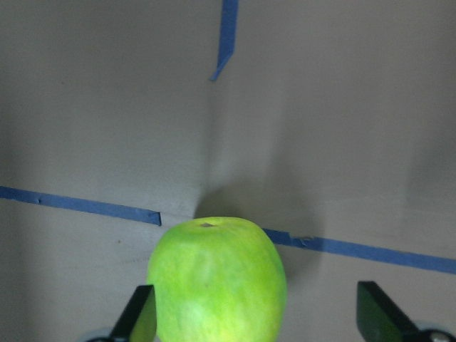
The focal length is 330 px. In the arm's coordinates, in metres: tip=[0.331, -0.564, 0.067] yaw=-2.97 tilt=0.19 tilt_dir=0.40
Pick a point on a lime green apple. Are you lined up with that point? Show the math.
Lime green apple: at (216, 273)
Going straight down, the gripper lands at: (257, 275)
Gap right in the image ≈ -0.021 m
Gap up in the image ≈ 0.003 m
Image right, in the arm's axes = (cos(yaw), sin(yaw)) = (cos(-2.97), sin(-2.97)) = (-0.985, -0.171)
Image up, in the arm's axes = (-sin(yaw), cos(yaw)) = (0.171, -0.985)
Move = gap right · image right + gap up · image up = -0.021 · (-0.985, -0.171) + 0.003 · (0.171, -0.985) = (0.021, 0.001) m
New position = tip + move = (0.331, -0.564) + (0.021, 0.001) = (0.352, -0.563) m
Length of the move = √(0.021² + 0.001²) = 0.021 m
Lined up (within 0.02 m)? 0.021 ≥ 0.02, so no
